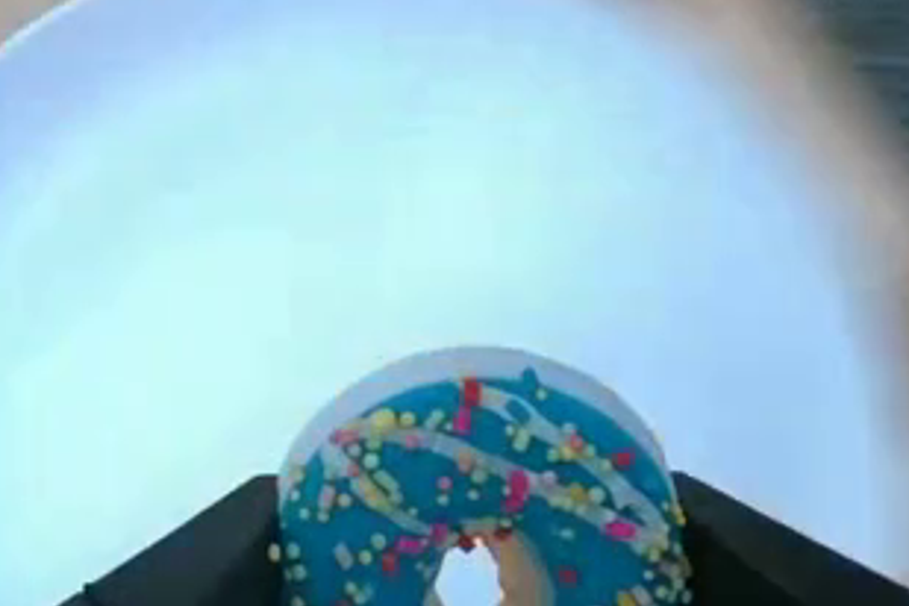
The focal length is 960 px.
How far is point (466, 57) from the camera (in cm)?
15.7
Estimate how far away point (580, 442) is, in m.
0.087
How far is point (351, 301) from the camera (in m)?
0.162
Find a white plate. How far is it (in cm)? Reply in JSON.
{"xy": [354, 145], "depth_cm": 16.0}
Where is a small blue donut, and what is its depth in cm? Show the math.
Pixel: (478, 451)
Edges: (283, 598), (686, 598)
Size in pixels = 686 - 283 = 403 px
Actual size ~ 3.8 cm
Depth = focal length * actual size / size in pixels = 960 * 3.8 / 403 = 9.1 cm
